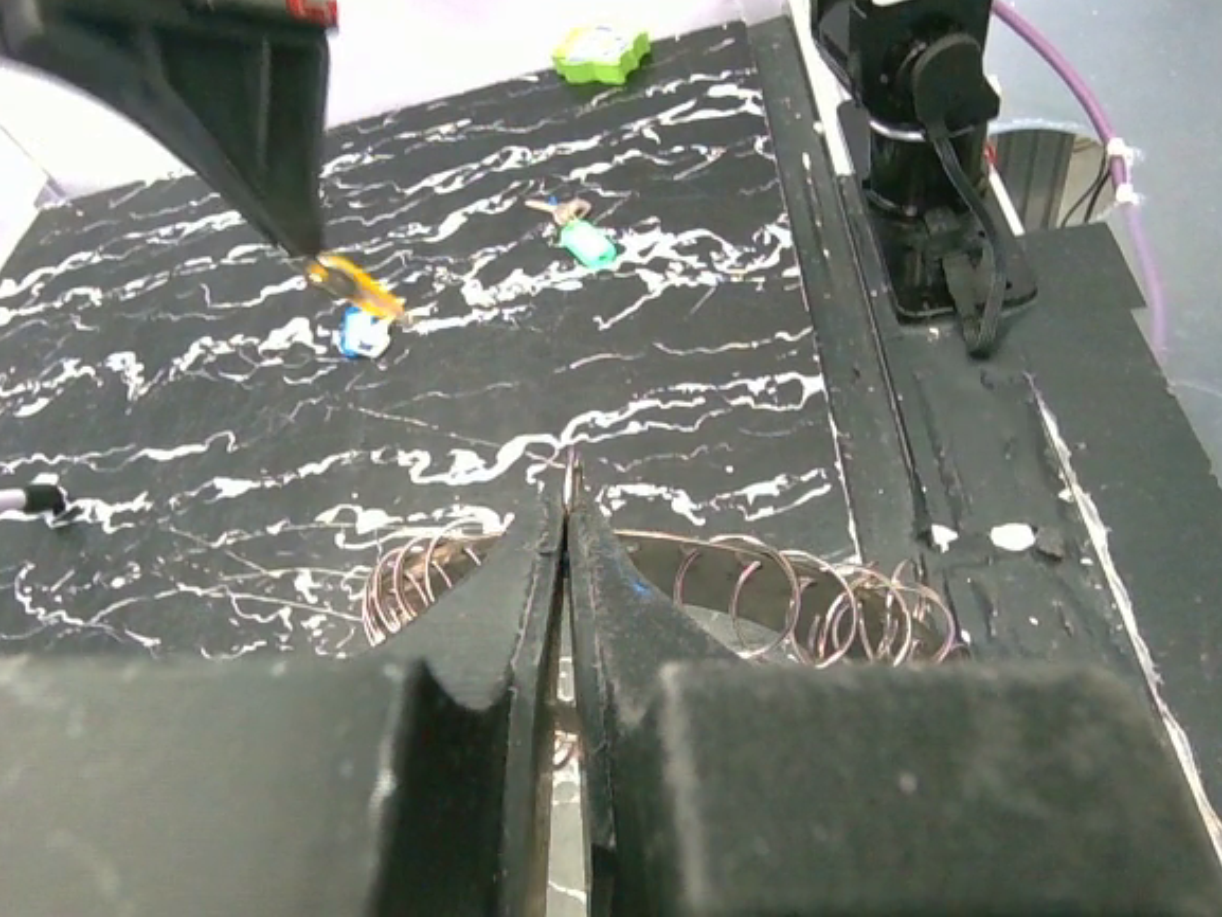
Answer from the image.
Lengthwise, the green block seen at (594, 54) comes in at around 0.076 m.
